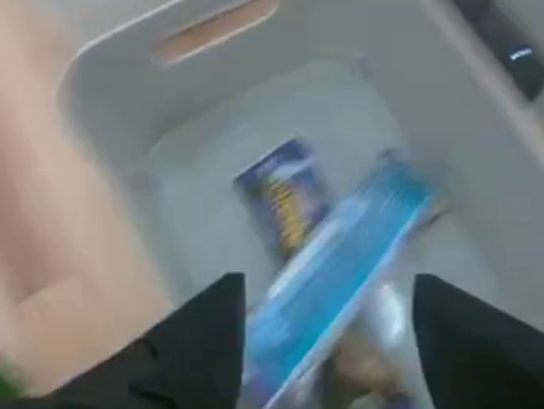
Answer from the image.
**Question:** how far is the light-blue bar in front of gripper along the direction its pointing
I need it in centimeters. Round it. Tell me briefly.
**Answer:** Around 10 centimetres forward.

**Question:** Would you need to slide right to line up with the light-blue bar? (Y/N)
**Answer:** Y

